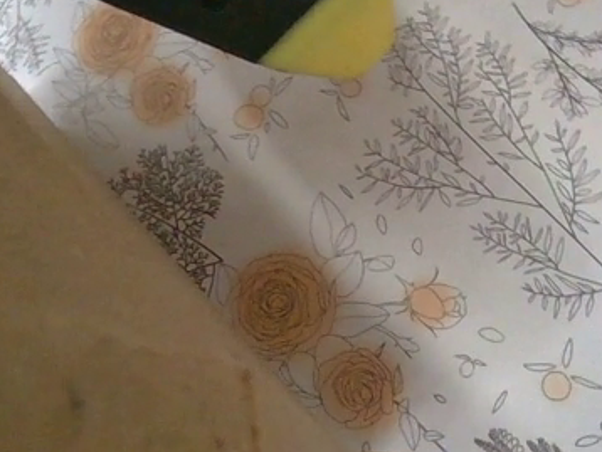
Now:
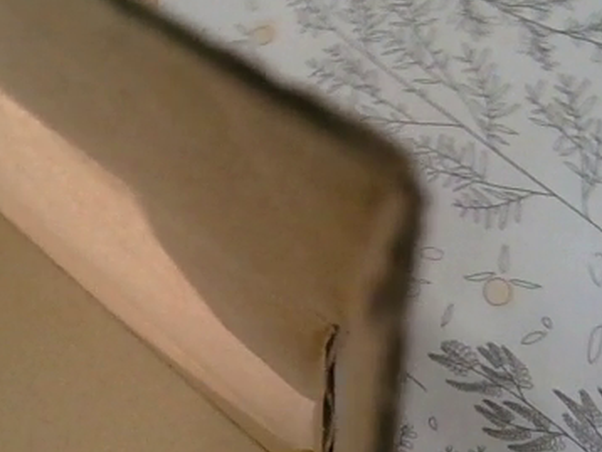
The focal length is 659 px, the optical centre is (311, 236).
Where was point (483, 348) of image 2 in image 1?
[533, 443]
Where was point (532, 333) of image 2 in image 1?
[587, 436]
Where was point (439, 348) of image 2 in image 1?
[487, 435]
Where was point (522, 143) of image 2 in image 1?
out of view
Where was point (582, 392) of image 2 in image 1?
out of view
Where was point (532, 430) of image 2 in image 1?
out of view
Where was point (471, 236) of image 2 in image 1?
[537, 323]
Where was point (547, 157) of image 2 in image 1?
out of view
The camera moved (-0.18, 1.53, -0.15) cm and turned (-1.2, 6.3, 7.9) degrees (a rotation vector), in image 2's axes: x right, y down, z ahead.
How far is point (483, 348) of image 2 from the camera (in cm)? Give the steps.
In image 1: (533, 443)
Lens distortion: small
Without the rotation = (533, 443) rotated by (1.2, -6.3, -7.9) degrees = (478, 395)
Disparity in y = 395 - 348 = 47 px
Pixels from centre = 395 - 236 = 159 px
Depth = (focal length × move down - pixels from centre × move ahead) / disparity = (659 × 1.53 - 159 × (-0.15)) / 47 = (1008.27 - (-23.85)) / 47 = 1032.12 / 47 = 22.0 cm
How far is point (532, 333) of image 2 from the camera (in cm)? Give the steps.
In image 1: (587, 436)
Lens distortion: small
Without the rotation = (587, 436) rotated by (1.2, -6.3, -7.9) degrees = (527, 380)
Disparity in y = 380 - 333 = 47 px
Pixels from centre = 380 - 236 = 144 px
Depth = (focal length × move down - pixels from centre × move ahead) / disparity = (659 × 1.53 - 144 × (-0.15)) / 47 = (1008.27 - (-21.6)) / 47 = 1029.87 / 47 = 21.9 cm
